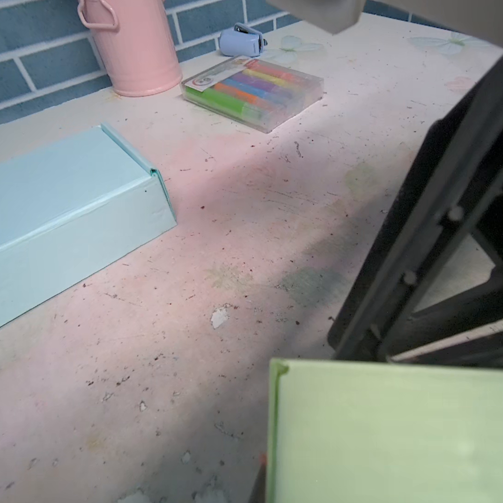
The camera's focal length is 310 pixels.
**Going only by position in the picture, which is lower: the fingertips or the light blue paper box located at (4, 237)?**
In the picture, the fingertips appear lower than the light blue paper box located at (4, 237).

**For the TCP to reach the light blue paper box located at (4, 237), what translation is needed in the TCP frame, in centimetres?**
My fingers reach the light blue paper box once I move 16.3 centimetres left, 3.4 centimetres up and 12.0 centimetres forward.

